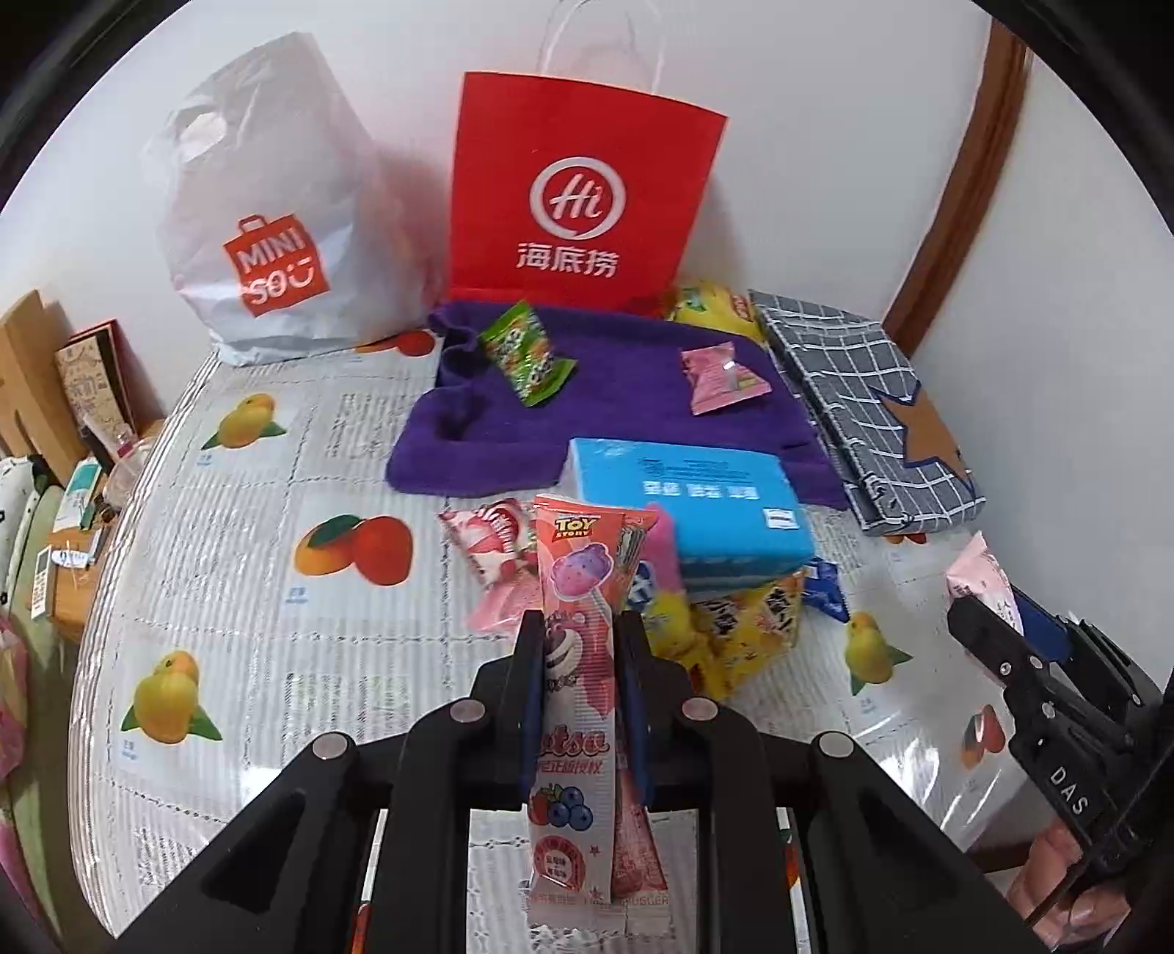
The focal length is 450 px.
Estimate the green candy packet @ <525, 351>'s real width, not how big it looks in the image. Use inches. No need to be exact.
2 in

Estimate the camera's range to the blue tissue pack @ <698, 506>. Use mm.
261 mm

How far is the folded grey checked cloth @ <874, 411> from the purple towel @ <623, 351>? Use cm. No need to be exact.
32 cm

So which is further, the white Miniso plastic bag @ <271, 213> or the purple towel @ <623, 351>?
the purple towel

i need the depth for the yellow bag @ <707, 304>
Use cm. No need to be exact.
48 cm

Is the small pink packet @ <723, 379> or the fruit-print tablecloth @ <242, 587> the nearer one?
the fruit-print tablecloth

